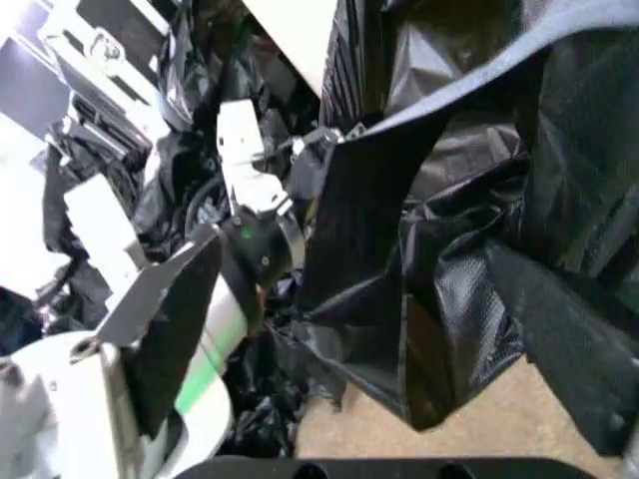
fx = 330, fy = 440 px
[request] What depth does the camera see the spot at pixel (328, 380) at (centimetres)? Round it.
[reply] I'd say 62 centimetres.
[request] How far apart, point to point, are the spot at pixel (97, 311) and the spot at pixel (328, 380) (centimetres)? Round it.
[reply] That's roughly 59 centimetres.
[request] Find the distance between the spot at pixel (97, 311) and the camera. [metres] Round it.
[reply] I'd estimate 0.79 metres.
